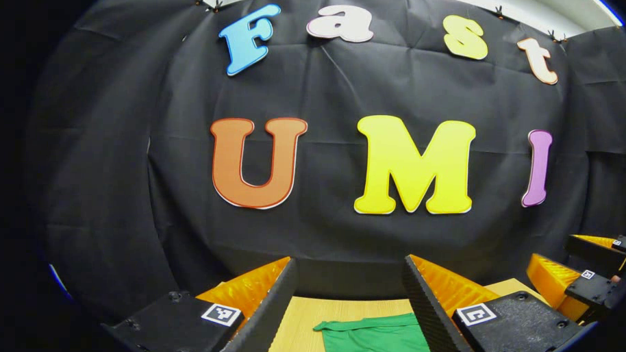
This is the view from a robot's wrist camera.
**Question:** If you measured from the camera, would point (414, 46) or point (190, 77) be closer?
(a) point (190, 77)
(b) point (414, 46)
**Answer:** b

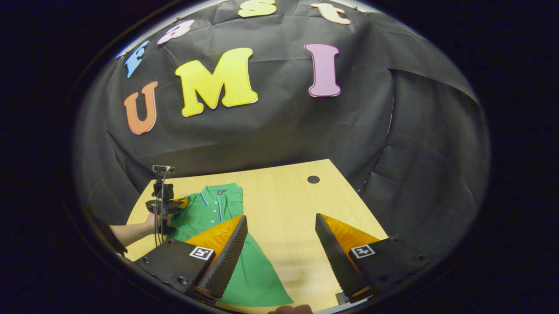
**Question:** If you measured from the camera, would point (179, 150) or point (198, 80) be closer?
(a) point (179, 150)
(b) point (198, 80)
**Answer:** b

